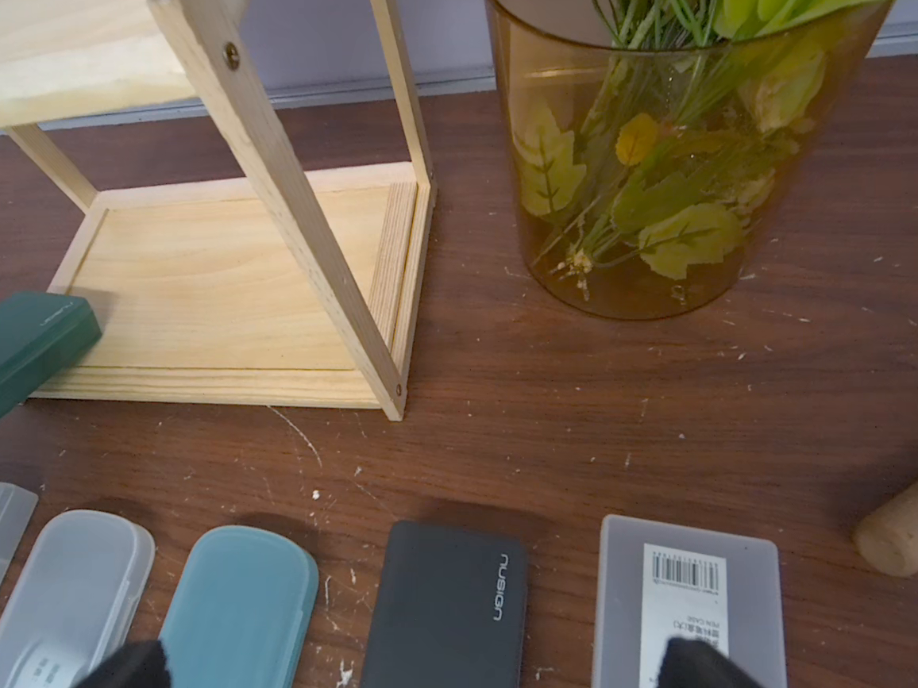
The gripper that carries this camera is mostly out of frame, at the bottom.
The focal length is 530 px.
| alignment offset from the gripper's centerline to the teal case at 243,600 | Left 7.8 centimetres / down 14.4 centimetres |
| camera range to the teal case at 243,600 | 28.7 centimetres |
